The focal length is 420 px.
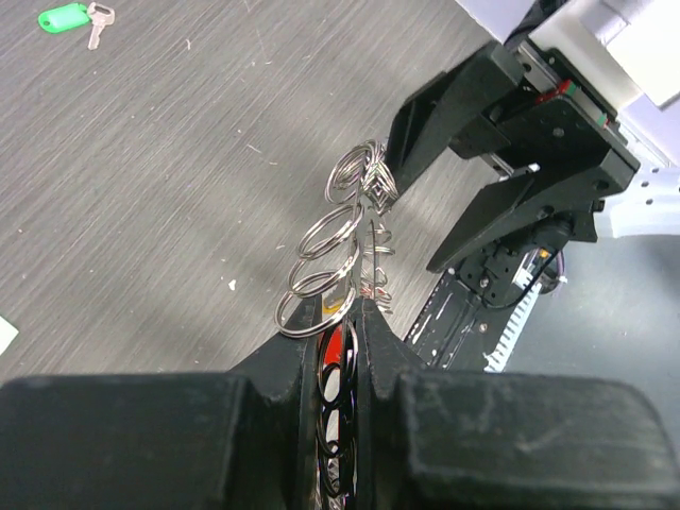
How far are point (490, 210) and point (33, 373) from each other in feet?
1.316

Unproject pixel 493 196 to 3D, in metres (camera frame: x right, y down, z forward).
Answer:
(0.100, -0.040, 0.271)

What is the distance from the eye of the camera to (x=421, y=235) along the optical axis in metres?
0.511

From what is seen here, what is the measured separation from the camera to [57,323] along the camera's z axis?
376 millimetres

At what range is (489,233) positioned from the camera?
25.4cm

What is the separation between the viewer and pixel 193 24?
1.529 ft

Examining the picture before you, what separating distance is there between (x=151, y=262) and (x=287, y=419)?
15.47 inches

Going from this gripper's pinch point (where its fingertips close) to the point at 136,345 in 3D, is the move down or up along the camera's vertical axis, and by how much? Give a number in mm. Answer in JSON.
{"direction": "down", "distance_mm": 67}

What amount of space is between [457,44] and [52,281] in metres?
0.575

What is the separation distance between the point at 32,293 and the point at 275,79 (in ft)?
1.100

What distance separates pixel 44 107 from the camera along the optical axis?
1.321 feet

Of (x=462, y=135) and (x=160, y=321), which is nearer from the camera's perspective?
(x=462, y=135)

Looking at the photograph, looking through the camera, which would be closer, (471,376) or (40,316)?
(471,376)

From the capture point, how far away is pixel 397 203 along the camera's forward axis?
0.508 m

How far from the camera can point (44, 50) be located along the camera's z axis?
41.2cm

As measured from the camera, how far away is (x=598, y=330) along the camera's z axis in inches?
22.49

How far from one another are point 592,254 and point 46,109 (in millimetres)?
690

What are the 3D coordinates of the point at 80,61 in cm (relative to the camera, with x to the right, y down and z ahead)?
(-26.5, -20.0, 42.1)

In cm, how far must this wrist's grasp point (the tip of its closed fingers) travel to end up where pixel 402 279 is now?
35.2

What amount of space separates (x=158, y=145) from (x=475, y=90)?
34.3cm

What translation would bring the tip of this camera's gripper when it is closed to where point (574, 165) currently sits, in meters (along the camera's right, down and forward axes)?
(0.127, -0.066, 0.071)

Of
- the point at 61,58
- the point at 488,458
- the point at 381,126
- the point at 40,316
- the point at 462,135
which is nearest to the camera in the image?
the point at 488,458

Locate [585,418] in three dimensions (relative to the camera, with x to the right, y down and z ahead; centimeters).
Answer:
(1.9, 1.3, 3.3)

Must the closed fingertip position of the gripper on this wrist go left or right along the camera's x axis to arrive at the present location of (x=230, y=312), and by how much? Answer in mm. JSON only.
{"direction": "left", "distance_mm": 110}

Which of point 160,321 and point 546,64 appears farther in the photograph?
point 160,321

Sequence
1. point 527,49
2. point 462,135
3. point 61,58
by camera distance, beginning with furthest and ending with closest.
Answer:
point 61,58 → point 462,135 → point 527,49

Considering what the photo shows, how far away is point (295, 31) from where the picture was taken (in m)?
0.505
